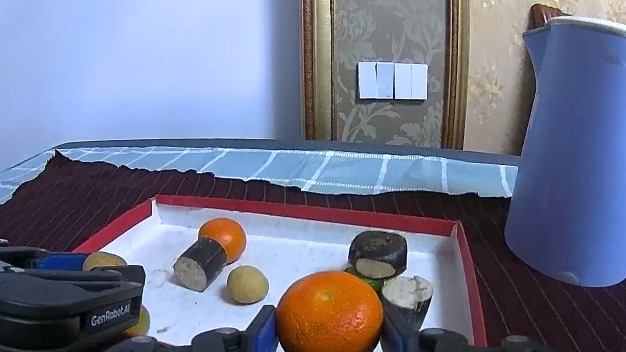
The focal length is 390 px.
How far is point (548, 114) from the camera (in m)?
0.294
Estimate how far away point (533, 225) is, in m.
0.325
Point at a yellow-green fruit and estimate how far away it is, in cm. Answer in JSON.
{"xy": [247, 285], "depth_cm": 27.7}
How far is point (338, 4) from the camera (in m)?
0.811
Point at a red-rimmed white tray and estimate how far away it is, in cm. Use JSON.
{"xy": [290, 240], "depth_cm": 37.2}
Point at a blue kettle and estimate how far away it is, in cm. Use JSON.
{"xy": [586, 201], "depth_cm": 27.6}
